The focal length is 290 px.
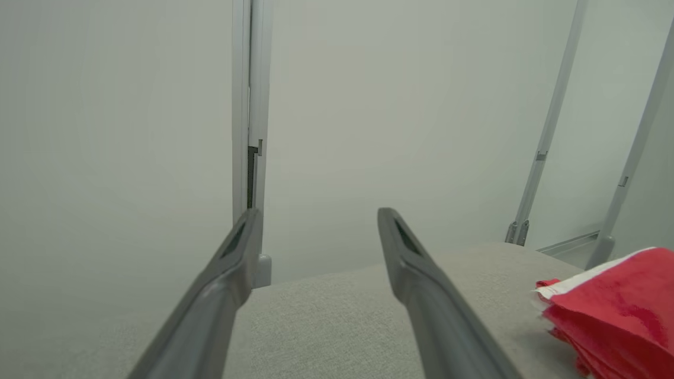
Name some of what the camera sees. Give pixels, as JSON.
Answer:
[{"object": "garment", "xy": [635, 318]}]

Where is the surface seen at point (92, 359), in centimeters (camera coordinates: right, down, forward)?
(-20.6, 14.3, 22.7)

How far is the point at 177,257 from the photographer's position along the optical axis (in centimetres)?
58.3

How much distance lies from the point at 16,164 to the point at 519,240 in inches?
56.16

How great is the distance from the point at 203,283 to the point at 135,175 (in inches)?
21.51

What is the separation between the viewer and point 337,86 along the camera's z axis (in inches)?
25.03

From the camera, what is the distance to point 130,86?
18.30 inches

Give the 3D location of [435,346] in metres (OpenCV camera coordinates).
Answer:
(0.022, 0.034, 0.063)

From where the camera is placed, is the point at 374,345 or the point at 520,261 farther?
the point at 520,261

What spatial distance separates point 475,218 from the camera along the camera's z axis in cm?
101.5

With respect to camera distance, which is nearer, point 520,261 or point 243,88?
point 520,261

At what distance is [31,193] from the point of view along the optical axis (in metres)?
0.436

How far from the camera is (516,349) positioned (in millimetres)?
281

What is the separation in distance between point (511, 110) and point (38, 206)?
1176 mm

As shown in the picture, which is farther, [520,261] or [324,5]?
[324,5]

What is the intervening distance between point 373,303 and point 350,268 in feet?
1.596

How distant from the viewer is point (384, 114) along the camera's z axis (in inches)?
28.15

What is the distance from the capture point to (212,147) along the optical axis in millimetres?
556
